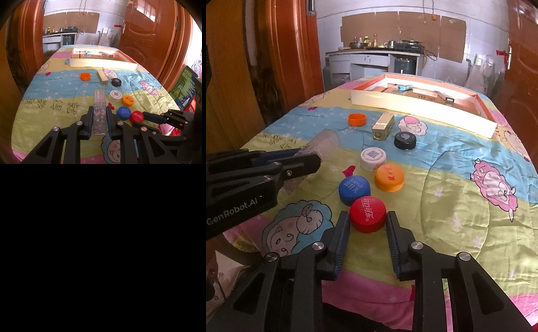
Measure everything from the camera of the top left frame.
### the depth at the floral box located at 99,113 in centimetres?
11.0 cm.

### What's the depth to the spot at 133,100 in centimetres?
17.1 cm.

### Say how much deeper the spot at 98,25 sits than the spot at 120,53. Use centimetres.
115.5 cm.

### Find the depth of the spot at 80,33. Use centimetres.
163.0 cm.

